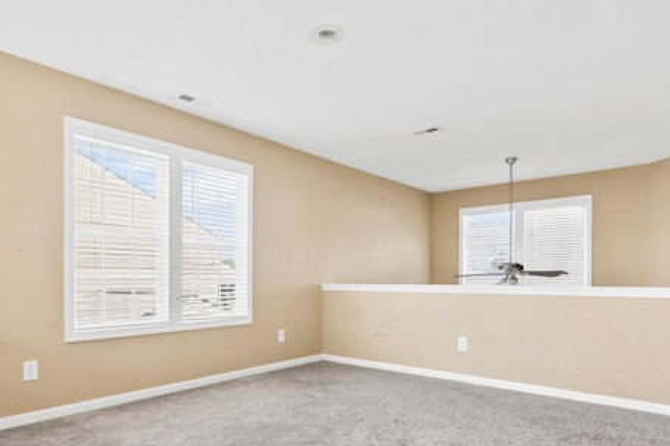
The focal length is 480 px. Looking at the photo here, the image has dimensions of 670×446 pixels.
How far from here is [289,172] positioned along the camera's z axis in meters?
5.25

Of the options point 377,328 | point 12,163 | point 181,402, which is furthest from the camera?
point 377,328

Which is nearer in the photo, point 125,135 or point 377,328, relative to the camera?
point 125,135

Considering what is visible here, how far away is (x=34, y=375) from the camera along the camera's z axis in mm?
2952

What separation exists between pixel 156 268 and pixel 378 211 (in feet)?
11.8

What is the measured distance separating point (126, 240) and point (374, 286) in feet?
8.72

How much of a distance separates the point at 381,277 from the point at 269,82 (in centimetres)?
374

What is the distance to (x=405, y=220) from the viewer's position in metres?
7.34

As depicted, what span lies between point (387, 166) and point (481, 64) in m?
2.89

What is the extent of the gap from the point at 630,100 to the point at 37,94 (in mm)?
4456

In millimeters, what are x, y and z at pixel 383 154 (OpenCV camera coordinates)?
(535, -778, 5712)

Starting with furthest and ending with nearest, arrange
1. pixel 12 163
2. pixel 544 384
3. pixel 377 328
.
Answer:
pixel 377 328 → pixel 544 384 → pixel 12 163

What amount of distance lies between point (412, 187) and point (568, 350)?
392 cm

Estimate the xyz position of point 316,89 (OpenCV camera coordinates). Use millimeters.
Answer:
(-158, -1021, 3779)

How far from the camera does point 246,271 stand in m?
4.62

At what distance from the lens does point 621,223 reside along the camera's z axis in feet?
21.3

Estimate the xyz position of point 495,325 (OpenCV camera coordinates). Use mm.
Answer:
(1429, 931, 4434)

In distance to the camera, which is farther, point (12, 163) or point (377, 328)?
point (377, 328)

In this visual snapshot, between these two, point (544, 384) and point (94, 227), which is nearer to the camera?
point (94, 227)

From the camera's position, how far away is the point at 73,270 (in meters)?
3.23

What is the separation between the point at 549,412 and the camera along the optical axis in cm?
355

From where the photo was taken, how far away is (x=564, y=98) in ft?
13.4

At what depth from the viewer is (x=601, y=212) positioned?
663 cm
